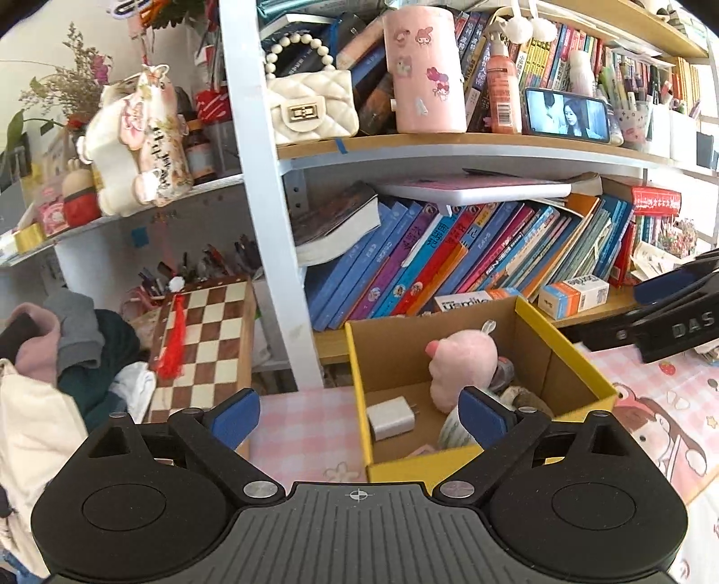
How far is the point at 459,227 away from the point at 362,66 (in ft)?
0.89

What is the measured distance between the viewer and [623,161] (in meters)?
0.46

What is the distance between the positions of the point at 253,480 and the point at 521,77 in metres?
0.56

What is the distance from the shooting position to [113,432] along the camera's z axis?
0.07 m

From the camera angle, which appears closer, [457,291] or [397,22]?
[397,22]

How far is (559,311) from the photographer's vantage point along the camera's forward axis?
0.48 meters

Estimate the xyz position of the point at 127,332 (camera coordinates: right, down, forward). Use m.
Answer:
(-0.372, 0.035, 0.441)

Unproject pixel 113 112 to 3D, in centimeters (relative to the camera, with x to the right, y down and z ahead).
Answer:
(-25.7, -20.6, 23.0)

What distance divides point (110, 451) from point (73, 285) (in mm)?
579

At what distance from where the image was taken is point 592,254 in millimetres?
515

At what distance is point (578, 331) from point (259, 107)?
60.6cm

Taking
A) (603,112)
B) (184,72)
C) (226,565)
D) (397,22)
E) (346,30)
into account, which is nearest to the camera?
(226,565)

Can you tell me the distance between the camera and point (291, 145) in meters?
0.35

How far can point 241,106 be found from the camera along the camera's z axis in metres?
0.30

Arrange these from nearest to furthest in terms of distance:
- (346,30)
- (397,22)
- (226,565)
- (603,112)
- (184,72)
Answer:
(226,565) → (397,22) → (346,30) → (603,112) → (184,72)

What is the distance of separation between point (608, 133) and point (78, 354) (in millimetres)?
813

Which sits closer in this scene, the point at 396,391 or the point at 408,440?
the point at 408,440

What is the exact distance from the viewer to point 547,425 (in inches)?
3.20

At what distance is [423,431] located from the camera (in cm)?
38.2

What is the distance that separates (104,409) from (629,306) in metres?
0.86

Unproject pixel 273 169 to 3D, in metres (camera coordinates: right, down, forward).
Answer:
(-0.095, -0.154, 0.335)

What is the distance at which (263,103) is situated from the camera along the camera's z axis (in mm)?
299
